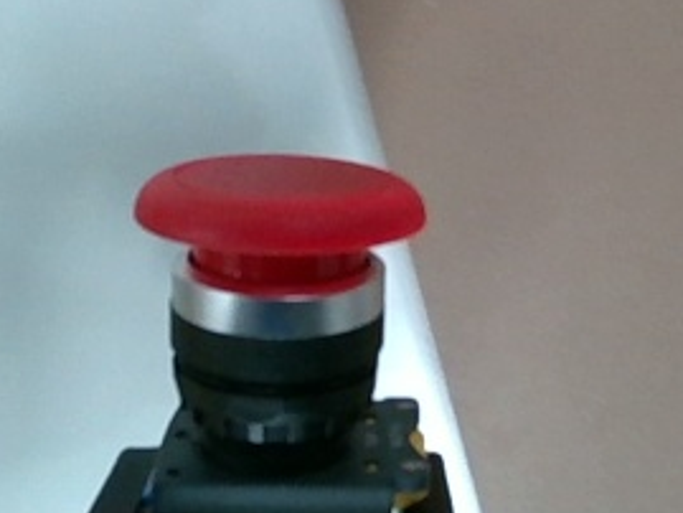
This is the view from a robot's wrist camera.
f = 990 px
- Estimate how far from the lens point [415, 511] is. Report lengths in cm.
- 14.0 centimetres
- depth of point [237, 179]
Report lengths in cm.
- 14.0 centimetres
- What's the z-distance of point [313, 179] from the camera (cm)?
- 14.1 centimetres
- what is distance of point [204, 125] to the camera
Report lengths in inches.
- 11.3 inches
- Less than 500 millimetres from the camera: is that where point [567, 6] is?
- yes
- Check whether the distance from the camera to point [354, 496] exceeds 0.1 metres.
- yes
